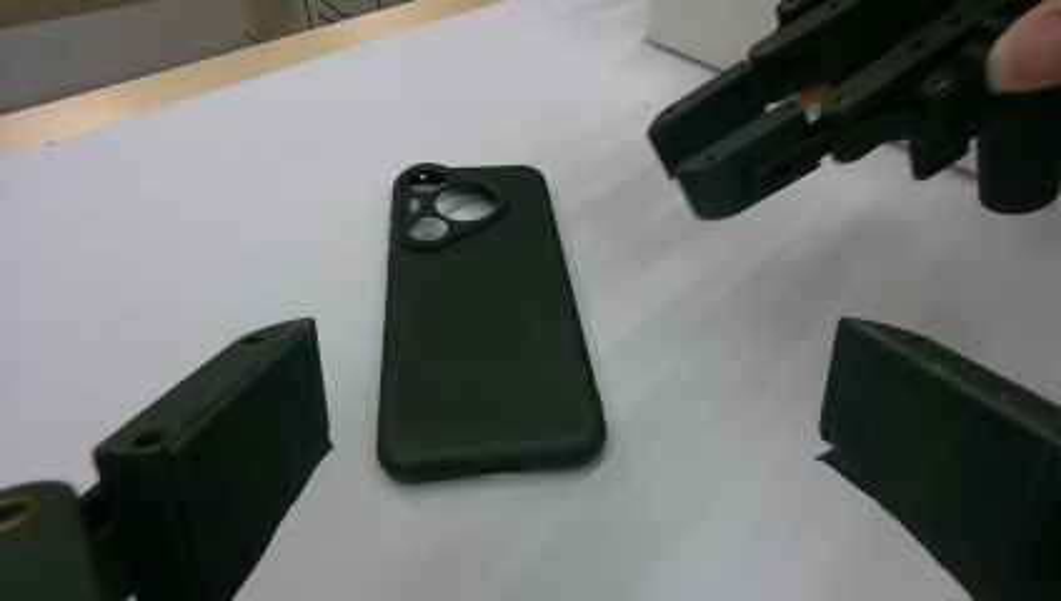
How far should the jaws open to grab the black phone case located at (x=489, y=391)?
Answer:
~7.7cm
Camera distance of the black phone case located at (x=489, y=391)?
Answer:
~19.6cm
